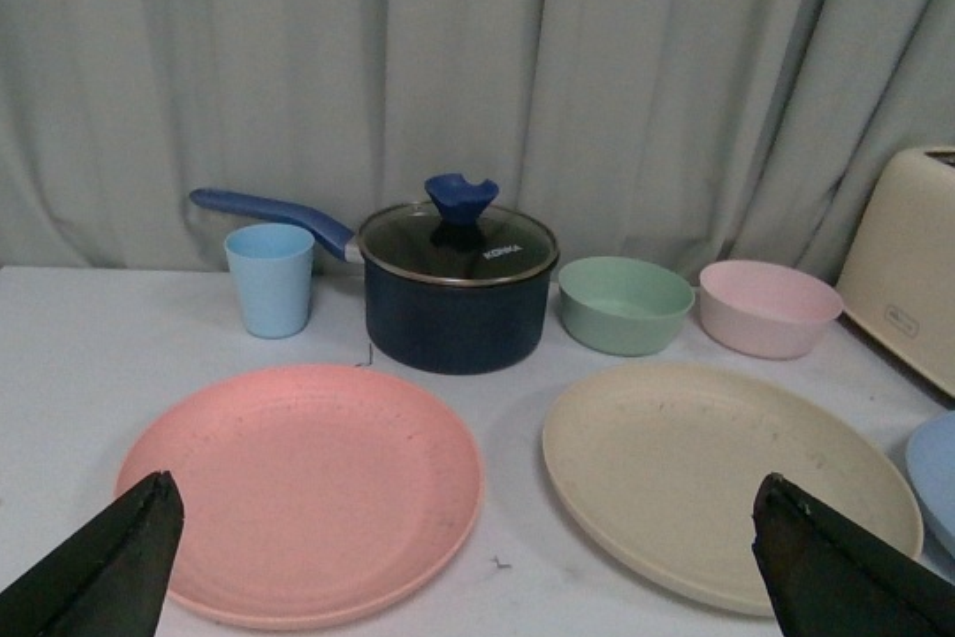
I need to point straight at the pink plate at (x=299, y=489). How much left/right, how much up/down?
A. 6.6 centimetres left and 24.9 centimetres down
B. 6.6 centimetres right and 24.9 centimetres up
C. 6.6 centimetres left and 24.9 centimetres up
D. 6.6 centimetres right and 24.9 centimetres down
A

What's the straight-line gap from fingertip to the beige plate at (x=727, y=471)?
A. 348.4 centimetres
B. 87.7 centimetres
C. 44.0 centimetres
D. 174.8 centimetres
C

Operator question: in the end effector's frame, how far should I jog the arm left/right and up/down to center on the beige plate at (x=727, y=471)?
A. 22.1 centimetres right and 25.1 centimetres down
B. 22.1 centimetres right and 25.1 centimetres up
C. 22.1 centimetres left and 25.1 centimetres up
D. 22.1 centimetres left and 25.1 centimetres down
A

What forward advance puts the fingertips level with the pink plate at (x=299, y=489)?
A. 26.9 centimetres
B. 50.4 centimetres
A

